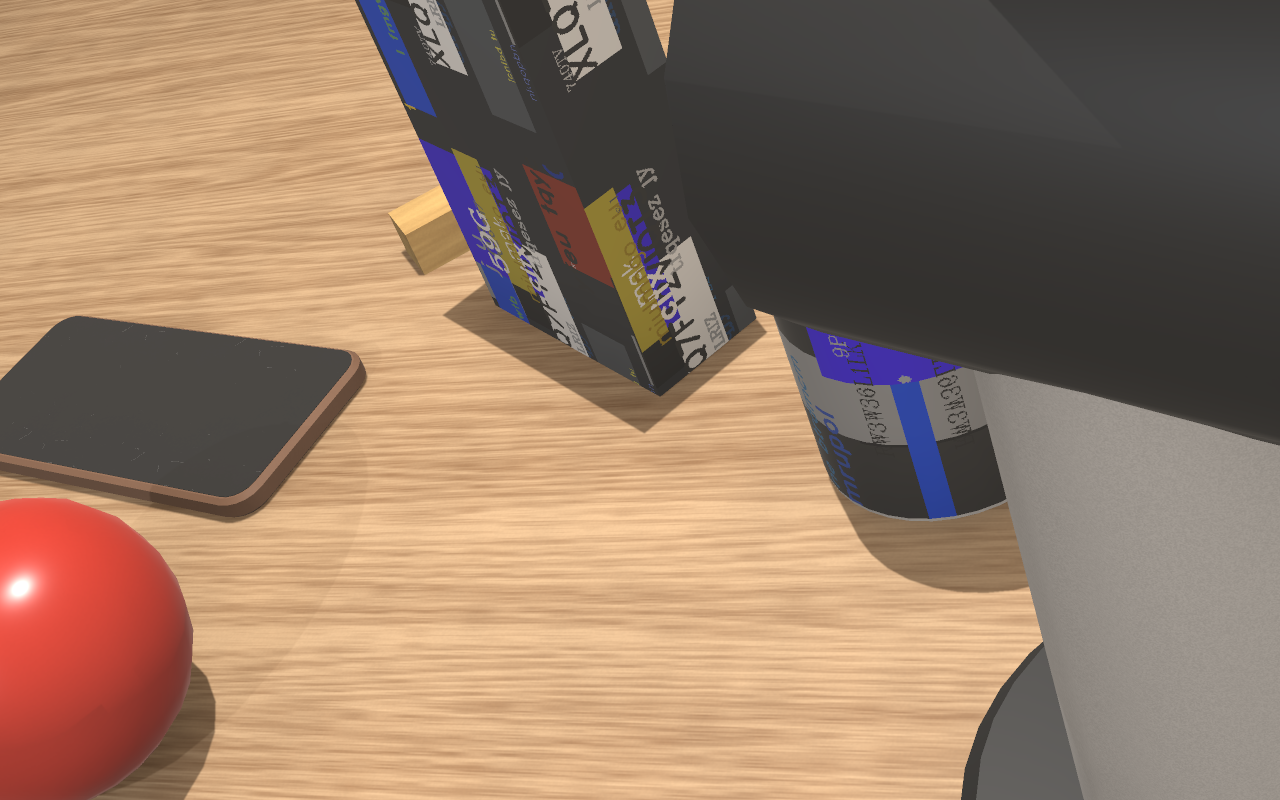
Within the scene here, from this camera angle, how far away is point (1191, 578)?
25.5cm

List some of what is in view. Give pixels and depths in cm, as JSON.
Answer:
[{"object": "phone", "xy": [169, 411], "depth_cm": 58.6}]

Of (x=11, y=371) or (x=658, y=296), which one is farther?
(x=11, y=371)

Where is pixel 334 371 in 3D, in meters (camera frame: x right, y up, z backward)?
(-0.096, 0.009, -0.574)

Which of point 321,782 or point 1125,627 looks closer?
point 1125,627

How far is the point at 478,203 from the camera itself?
0.542 metres

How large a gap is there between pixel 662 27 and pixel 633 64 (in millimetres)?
221

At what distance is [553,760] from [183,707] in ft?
0.379

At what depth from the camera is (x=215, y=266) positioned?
2.171ft

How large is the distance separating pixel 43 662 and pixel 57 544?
31 mm

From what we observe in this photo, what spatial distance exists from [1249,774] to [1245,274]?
4.52 inches

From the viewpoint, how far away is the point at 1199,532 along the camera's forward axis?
248 millimetres

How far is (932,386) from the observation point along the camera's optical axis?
423 mm

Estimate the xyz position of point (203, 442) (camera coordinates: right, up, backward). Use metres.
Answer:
(-0.135, -0.013, -0.567)

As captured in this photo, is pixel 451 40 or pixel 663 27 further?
pixel 663 27

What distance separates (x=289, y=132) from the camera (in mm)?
722

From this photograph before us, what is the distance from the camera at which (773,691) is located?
1.420ft

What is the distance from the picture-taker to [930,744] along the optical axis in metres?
0.407
